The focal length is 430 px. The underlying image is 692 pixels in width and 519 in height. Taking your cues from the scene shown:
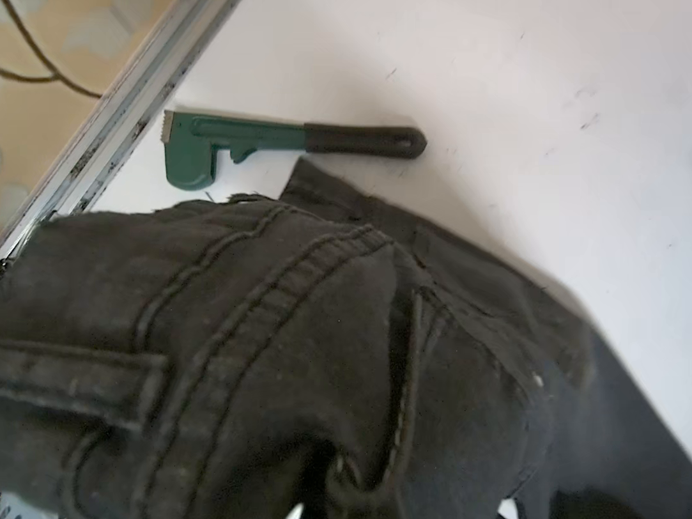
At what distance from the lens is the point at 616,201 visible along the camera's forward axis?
37.9 cm

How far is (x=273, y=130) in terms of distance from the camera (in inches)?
14.39

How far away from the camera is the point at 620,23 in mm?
386

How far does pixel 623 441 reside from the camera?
37.0 cm

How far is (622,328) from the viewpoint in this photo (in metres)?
0.375

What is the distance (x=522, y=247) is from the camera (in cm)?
37.5

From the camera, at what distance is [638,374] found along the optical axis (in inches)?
14.71

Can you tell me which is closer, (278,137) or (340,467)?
(340,467)

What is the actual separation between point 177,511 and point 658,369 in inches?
17.05

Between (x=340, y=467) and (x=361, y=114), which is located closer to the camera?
(x=340, y=467)

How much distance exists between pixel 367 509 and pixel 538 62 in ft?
1.343

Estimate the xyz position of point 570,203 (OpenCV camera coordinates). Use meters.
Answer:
(0.201, -0.047, 0.378)

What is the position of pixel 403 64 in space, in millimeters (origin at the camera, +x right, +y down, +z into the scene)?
(52, -163, 380)

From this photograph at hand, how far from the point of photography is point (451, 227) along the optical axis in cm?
37.5

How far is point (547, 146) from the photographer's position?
1.246 feet

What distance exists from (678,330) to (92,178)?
21.24 inches

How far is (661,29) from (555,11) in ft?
0.329

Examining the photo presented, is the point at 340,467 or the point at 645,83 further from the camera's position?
the point at 645,83

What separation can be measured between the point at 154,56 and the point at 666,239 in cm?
49.6

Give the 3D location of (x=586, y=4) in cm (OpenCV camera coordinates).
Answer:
(22.2, -22.0, 38.6)

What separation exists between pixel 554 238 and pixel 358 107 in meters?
0.205
